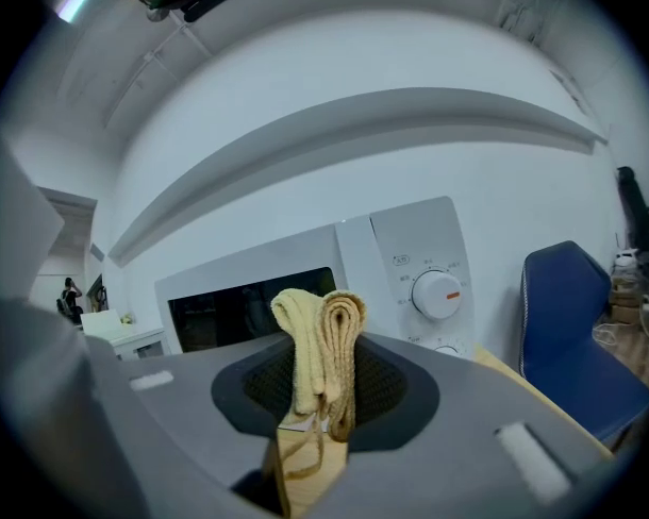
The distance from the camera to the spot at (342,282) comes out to 14.0 cm.
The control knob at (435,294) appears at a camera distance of 10.9 cm.
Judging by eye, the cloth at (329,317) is 9.0 cm from the camera.
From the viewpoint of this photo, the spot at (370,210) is 54.7 cm away.
